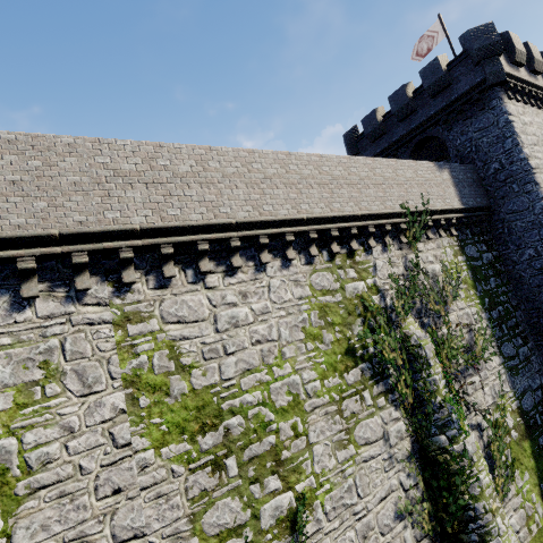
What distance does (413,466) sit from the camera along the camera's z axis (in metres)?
12.3

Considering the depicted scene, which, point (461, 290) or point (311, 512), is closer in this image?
point (311, 512)

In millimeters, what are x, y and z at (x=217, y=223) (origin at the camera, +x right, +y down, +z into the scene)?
(-1532, -1395, 10397)

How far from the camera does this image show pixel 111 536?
8.02 metres

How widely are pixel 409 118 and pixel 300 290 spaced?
16.5m

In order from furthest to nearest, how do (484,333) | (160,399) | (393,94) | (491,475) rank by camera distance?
(393,94) > (484,333) > (491,475) > (160,399)

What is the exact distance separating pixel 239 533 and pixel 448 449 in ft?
24.6

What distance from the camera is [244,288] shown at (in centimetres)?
1094

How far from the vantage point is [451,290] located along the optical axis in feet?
52.9

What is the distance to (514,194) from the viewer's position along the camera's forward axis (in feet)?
59.7

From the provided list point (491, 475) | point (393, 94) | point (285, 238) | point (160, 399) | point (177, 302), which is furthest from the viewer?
point (393, 94)

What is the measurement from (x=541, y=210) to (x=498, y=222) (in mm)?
2142

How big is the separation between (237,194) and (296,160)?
9.79ft

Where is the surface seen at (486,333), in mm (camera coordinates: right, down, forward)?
(10099, 2872, 16639)

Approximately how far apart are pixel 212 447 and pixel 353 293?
6756 millimetres

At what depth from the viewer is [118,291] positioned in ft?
30.2

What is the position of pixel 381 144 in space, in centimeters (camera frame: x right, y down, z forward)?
(765, -886, 2420)

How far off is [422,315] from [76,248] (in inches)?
491

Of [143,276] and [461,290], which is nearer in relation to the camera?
[143,276]

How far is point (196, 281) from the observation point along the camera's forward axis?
1025 centimetres

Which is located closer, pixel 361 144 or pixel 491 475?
pixel 491 475

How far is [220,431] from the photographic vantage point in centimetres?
959

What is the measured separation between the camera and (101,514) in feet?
26.3
